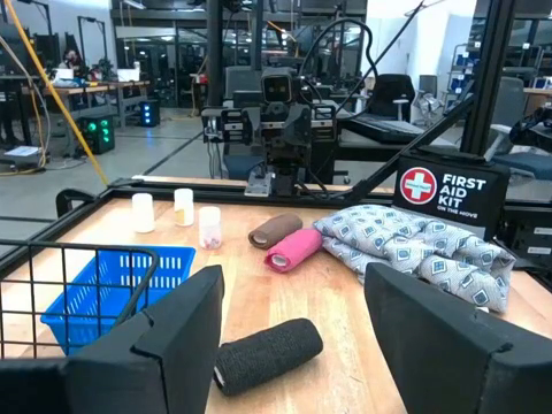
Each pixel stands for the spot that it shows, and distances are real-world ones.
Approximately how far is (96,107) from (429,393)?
5.189 m

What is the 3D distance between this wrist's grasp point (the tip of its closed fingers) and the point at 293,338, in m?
0.250

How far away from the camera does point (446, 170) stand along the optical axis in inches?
25.03

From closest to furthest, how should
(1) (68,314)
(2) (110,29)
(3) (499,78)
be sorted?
(1) (68,314) → (3) (499,78) → (2) (110,29)

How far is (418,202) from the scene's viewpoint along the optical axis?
26.49 inches

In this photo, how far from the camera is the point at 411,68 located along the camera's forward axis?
14.760 feet

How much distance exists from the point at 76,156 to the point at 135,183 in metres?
4.174

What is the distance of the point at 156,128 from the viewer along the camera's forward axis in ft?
17.477

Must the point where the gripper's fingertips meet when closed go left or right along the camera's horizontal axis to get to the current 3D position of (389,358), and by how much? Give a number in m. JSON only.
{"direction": "right", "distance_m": 0.022}

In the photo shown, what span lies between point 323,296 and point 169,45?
513.4cm

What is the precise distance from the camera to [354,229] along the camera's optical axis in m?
0.536

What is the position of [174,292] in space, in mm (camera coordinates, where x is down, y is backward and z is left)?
(20, -84, 23)

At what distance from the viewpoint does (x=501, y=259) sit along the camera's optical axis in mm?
484

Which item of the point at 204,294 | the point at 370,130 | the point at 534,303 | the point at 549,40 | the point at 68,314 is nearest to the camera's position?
the point at 204,294

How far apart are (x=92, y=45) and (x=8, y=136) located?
1.596 m

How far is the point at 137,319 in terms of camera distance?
0.229 feet

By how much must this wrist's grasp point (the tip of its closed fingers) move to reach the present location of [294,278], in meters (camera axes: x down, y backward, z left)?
(0.075, -0.387, -0.019)

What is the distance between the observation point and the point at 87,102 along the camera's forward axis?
4.628 m

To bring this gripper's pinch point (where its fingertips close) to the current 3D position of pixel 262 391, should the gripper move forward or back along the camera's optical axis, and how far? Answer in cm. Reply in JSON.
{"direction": "forward", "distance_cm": 20.7}

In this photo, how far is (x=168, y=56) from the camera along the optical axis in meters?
4.901

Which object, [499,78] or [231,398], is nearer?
[231,398]

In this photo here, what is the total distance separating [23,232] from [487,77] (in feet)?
9.250

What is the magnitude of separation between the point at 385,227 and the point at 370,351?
0.212 m

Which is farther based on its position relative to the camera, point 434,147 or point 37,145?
point 37,145

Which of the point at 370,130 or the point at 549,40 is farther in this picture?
the point at 549,40

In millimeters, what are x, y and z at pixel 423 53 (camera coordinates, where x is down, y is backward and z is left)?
(-1775, -4378, -1705)

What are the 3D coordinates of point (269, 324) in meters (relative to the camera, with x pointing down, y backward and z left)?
(0.128, -0.402, 0.007)
